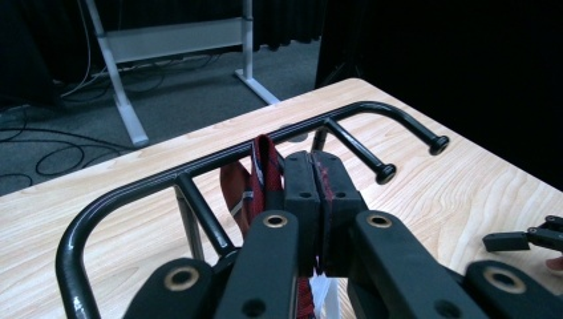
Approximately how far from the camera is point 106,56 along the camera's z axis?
4.319ft

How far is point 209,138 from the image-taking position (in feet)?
1.44

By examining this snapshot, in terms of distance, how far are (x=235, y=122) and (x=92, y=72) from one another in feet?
5.35

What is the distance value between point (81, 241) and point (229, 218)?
0.24 meters

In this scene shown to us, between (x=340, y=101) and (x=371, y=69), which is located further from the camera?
(x=371, y=69)

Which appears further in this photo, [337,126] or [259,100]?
[259,100]

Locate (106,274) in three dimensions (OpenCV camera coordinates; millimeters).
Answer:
(-171, 112, 279)

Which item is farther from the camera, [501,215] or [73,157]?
[73,157]

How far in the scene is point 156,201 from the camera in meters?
0.35

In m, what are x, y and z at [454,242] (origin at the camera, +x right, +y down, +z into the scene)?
(0.205, 0.098, 0.339)

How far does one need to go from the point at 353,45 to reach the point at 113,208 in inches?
51.88

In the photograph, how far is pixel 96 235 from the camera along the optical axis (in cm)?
30.8

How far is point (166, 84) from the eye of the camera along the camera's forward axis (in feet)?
5.65

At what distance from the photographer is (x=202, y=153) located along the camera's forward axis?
0.41 meters

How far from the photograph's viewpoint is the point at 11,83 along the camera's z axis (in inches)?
48.72

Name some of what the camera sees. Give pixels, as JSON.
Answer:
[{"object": "red tie", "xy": [262, 174]}]

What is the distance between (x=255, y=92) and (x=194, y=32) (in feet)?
1.49

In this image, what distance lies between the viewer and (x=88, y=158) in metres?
1.25
